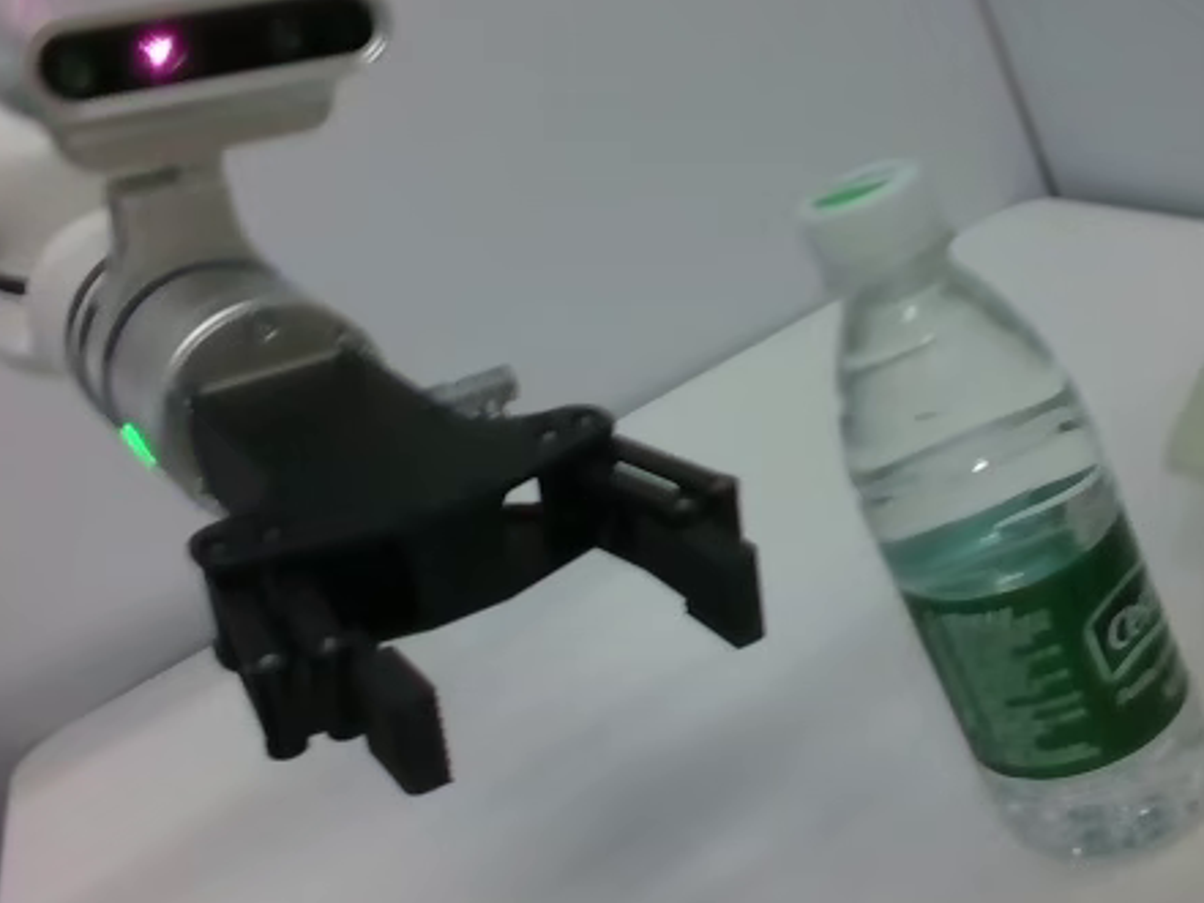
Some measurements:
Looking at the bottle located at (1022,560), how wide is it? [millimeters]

58 millimeters.

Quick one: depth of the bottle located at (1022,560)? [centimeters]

38.7 centimeters.

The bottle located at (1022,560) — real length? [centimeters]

18.2 centimeters.

